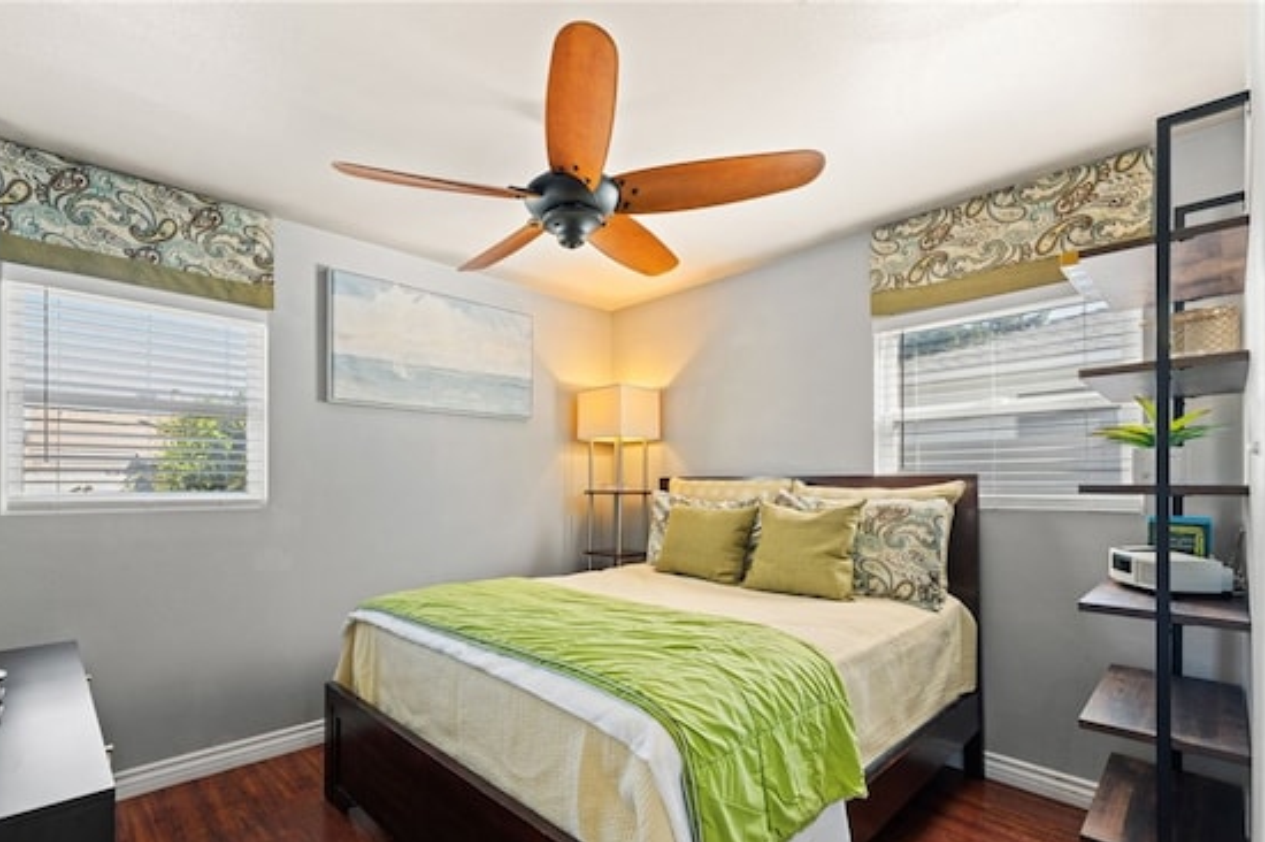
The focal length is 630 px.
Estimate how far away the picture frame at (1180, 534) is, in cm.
196.2
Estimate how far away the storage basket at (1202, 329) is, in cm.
172.3
